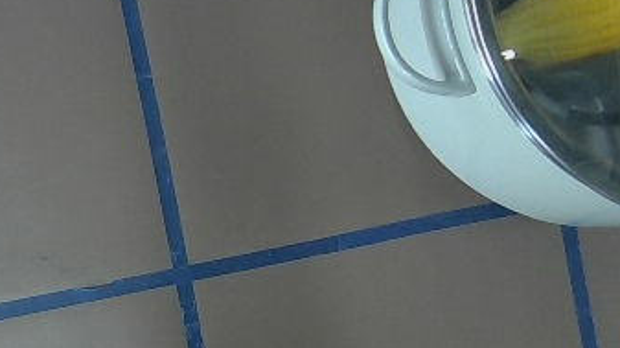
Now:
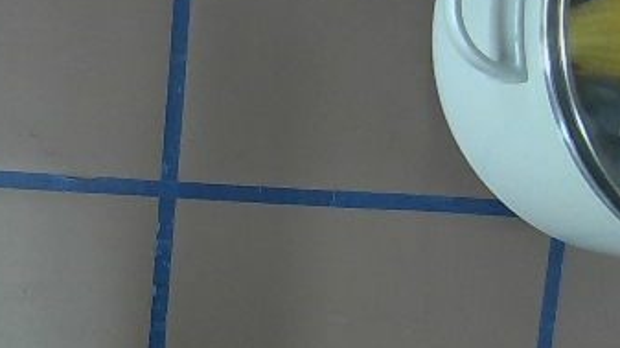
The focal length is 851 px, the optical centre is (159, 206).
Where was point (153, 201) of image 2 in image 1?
[171, 289]
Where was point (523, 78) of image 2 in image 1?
[472, 89]
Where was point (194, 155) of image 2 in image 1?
[197, 236]
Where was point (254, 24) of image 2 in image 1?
[220, 103]
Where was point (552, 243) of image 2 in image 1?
[563, 230]
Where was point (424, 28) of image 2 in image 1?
[378, 63]
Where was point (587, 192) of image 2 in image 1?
[565, 177]
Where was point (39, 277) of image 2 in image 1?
out of view
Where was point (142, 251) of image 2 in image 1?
[173, 339]
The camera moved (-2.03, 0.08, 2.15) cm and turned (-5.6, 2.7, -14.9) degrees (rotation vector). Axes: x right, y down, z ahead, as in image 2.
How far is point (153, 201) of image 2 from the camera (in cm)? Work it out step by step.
Match in image 1: (171, 289)
Lens distortion: small
Without the rotation = (171, 289) rotated by (5.6, -2.7, 14.9) degrees = (120, 202)
Disparity in x = 120 - 153 = -33 px
Pixels from centre = 120 - 159 = -39 px
Depth = (focal length × move right - pixels from centre × move ahead) / disparity = (851 × (-2.03) - (-39) × 2.15) / (-33) = (-1727.53 - (-83.85)) / (-33) = -1643.68 / (-33) = 49.8 cm
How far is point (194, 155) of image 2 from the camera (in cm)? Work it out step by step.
Match in image 1: (197, 236)
Lens distortion: small
Without the rotation = (197, 236) rotated by (5.6, -2.7, 14.9) degrees = (159, 157)
Disparity in x = 159 - 194 = -35 px
Pixels from centre = 159 - 159 = 0 px
Depth = (focal length × move right - pixels from centre × move ahead) / disparity = (851 × (-2.03) - 0 × 2.15) / (-35) = (-1727.53 - 0) / (-35) = -1727.53 / (-35) = 49.4 cm
